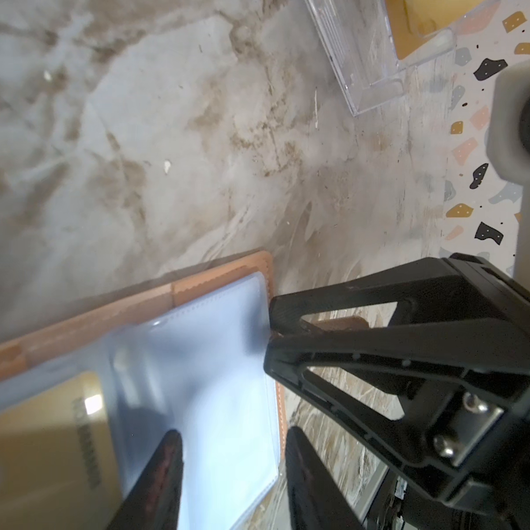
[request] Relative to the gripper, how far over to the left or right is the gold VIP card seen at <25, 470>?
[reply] Close to 5.0 cm to the left.
